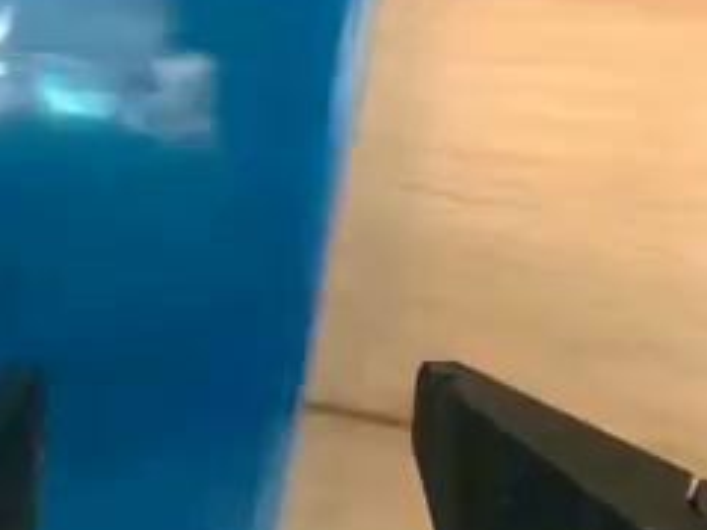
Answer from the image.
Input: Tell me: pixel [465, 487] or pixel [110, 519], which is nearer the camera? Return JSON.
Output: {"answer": "pixel [465, 487]"}
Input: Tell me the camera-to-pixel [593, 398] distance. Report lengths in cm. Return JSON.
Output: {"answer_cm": 12.1}
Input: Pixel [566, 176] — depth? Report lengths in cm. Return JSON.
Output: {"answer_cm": 11.4}
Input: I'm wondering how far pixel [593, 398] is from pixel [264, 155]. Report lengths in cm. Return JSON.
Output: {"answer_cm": 4.8}
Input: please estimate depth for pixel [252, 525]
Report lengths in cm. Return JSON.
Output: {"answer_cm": 12.1}
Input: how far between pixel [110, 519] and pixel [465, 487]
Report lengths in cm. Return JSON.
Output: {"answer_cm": 4.6}
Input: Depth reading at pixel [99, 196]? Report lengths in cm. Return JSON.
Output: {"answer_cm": 10.8}
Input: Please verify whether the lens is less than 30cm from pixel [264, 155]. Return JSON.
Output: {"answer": true}
